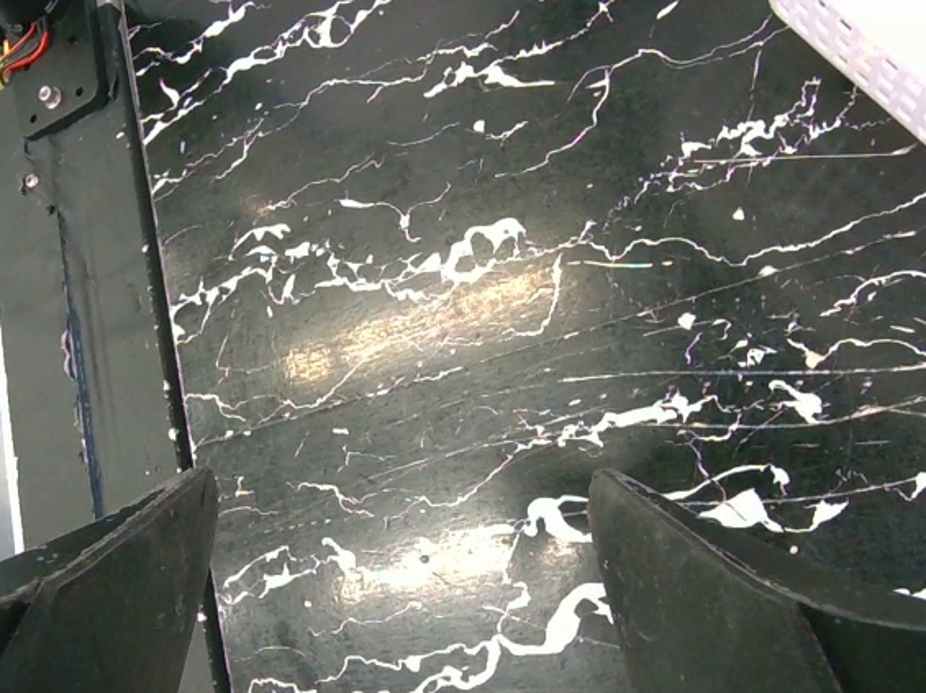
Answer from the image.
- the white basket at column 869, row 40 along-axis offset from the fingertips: 16.8cm
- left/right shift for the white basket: right by 17.1cm
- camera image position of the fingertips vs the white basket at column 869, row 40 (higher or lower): lower
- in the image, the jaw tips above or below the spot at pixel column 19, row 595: above
